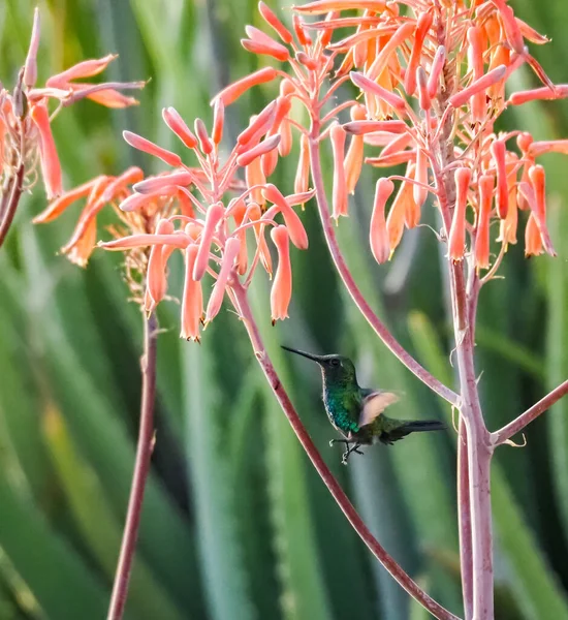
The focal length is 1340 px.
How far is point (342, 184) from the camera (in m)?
0.635
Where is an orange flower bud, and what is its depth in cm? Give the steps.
Position in the image: (339, 172)
Edge pixels: (336, 122), (340, 215)
Span in the image = √((340 − 336)² + (215 − 122)²) = 93 px
Real span ≈ 4.4 cm
Depth = focal length × real span ÷ span in the image = 1340 × 4.4 ÷ 93 = 63.4 cm
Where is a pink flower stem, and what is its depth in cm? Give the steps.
Position in the image: (354, 287)
Edge pixels: (313, 120), (451, 403)
Span in the image = √((451 − 313)² + (403 − 120)²) = 315 px
Real span ≈ 13.6 cm
Depth = focal length × real span ÷ span in the image = 1340 × 13.6 ÷ 315 = 57.9 cm
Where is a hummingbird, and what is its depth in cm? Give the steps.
Position in the image: (360, 406)
Edge pixels: (282, 346), (398, 439)
Span in the image = √((398 − 282)² + (439 − 346)²) = 149 px
Real span ≈ 7.5 cm
Depth = focal length × real span ÷ span in the image = 1340 × 7.5 ÷ 149 = 67.4 cm
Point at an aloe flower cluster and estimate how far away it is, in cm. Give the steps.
Position in the image: (217, 215)
Edge pixels: (196, 339), (221, 101)
Span in the image = √((221 − 196)² + (339 − 101)²) = 239 px
Real span ≈ 10.5 cm
Depth = focal length × real span ÷ span in the image = 1340 × 10.5 ÷ 239 = 58.9 cm
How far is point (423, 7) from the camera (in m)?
0.587
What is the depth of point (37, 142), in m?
0.658
